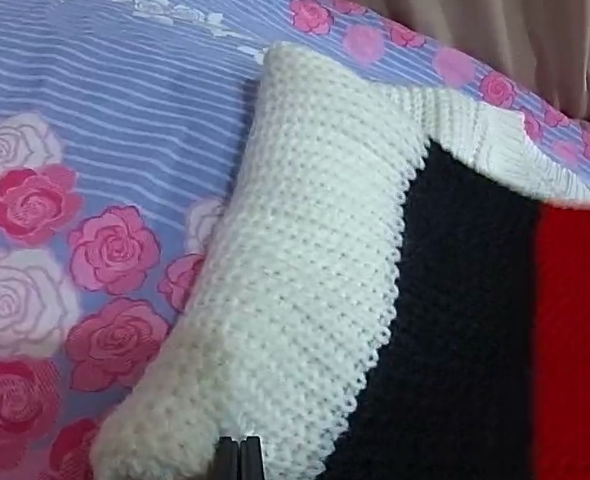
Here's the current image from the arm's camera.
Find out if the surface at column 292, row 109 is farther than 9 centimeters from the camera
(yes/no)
yes
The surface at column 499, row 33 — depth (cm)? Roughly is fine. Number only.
36
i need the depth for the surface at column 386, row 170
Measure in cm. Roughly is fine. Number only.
17
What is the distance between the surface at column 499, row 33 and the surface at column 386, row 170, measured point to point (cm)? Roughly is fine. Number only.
27
